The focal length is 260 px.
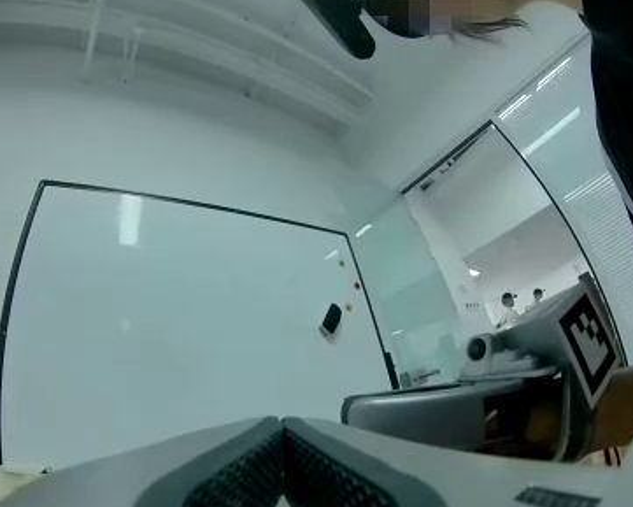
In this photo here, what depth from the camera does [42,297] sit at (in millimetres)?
363

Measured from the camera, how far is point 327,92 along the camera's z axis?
1.997m

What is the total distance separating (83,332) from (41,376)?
0.395 ft

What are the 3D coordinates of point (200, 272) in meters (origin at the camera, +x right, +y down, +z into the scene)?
(-0.290, 0.045, 0.623)

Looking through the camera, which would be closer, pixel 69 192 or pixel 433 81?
pixel 69 192

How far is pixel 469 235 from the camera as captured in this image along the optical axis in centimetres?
248.7

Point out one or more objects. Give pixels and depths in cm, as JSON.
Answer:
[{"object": "whiteboard", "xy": [174, 330], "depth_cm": 51.2}]

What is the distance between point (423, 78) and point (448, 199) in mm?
1183

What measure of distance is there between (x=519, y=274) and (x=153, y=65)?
11.335 feet

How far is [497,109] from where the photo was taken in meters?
1.455

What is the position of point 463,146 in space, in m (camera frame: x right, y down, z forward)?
(1.006, -0.738, 1.688)

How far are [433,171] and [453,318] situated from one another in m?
1.014

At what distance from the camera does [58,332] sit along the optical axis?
356 millimetres

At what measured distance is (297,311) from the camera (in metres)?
0.751

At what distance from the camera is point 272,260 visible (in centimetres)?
79.2

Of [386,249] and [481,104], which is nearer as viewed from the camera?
[386,249]

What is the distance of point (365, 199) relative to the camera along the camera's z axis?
149.4 centimetres

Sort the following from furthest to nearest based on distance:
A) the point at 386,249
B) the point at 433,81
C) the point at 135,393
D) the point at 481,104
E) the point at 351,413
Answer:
the point at 433,81, the point at 481,104, the point at 386,249, the point at 135,393, the point at 351,413
